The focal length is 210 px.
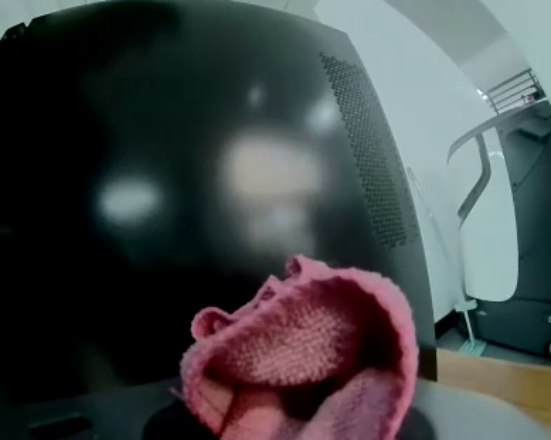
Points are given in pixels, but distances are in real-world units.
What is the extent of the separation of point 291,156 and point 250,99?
58mm

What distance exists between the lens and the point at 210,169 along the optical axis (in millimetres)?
144

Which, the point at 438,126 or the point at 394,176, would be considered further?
the point at 438,126

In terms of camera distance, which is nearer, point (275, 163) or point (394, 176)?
point (275, 163)

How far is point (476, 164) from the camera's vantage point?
77.2cm

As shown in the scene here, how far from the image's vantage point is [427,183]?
44.46 inches

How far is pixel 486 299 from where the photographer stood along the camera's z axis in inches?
27.69

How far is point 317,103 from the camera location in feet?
0.609

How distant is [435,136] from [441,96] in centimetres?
71.0

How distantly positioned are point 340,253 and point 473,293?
1.185 m

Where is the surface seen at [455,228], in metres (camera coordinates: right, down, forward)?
(1.084, 0.015, 1.061)

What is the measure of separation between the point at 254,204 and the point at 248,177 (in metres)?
0.020

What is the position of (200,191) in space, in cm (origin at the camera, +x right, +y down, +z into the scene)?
(-4.9, -1.9, 13.9)

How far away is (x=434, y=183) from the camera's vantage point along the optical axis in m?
1.156

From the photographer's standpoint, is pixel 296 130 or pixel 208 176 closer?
pixel 208 176

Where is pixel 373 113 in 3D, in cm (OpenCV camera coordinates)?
(10.1, -11.6, 20.9)

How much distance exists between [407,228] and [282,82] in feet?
0.586

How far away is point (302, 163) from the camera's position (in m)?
0.166

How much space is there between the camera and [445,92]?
1679 millimetres

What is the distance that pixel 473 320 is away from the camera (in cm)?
76.3

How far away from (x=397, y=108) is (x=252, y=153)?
1.524 metres

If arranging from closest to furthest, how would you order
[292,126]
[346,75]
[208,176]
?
[208,176]
[292,126]
[346,75]

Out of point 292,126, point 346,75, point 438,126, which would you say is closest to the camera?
point 292,126
